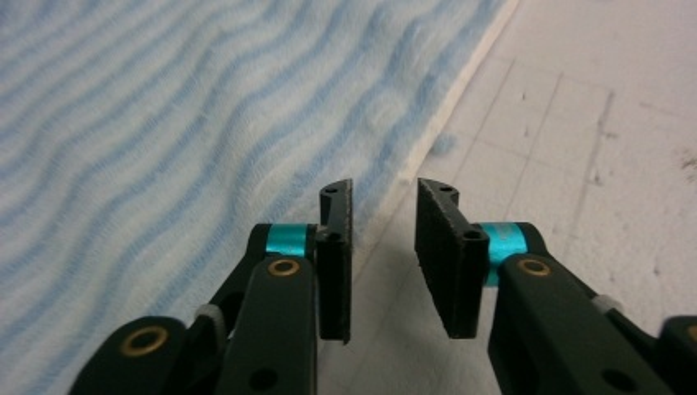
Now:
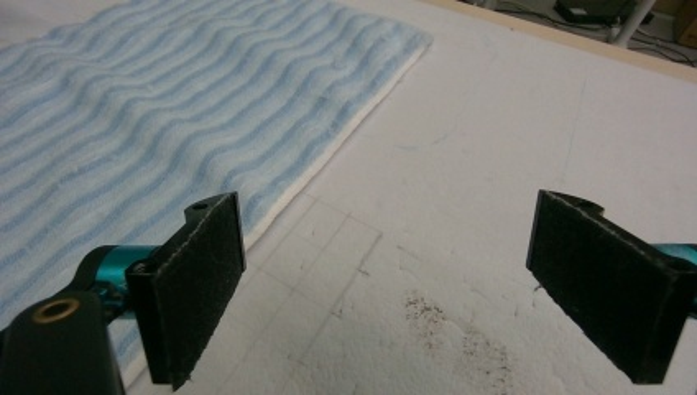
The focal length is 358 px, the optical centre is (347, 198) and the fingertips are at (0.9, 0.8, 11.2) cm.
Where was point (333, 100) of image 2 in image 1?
out of view
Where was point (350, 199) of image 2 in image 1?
[556, 59]
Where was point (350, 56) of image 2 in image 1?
out of view
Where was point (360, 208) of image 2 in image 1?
[573, 67]
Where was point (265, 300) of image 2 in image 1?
[498, 171]
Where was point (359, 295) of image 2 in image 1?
[614, 159]
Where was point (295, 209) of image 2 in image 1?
[489, 73]
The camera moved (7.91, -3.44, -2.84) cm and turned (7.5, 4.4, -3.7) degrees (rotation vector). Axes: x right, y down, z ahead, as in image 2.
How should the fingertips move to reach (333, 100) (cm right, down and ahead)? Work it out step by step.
In image 1: out of view, so can't triangulate
Depth by eye ~ 24.6 cm
Right of the camera = (x - centre x) * depth / focal length = (333 - 347) * 24.6 / 358 = -1.0 cm
Down from the camera = (y - centre y) * depth / focal length = (100 - 198) * 24.6 / 358 = -6.7 cm
Offset = (right, down, depth) - fingertips = (-1.0, -6.7, 24.6) - (0.9, 0.8, 11.2) = (-1.9, -7.5, 13.4) cm
Between the fingers? no
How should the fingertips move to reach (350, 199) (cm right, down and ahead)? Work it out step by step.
In image 1: (556, 59)
Lens distortion: small
With the camera's turn undone = (556, 59) rotated by (-7.5, -4.4, 3.7) degrees = (520, 127)
Parallax in x = 520 - 350 = 170 px
Pixels from centre = 520 - 347 = 173 px
Depth = (focal length * move right - pixels from centre * move ahead) / parallax = (358 * 7.91 - 173 * (-2.84)) / 170 = (2831.78 - (-491.32)) / 170 = 3323.1 / 170 = 19.5 cm
Right of the camera = (x - centre x) * depth / focal length = (350 - 347) * 19.5 / 358 = 0.2 cm
Down from the camera = (y - centre y) * depth / focal length = (199 - 198) * 19.5 / 358 = 0.1 cm
Offset = (right, down, depth) - fingertips = (0.2, 0.1, 19.5) - (0.9, 0.8, 11.2) = (-0.7, -0.7, 8.3) cm
Between the fingers? no
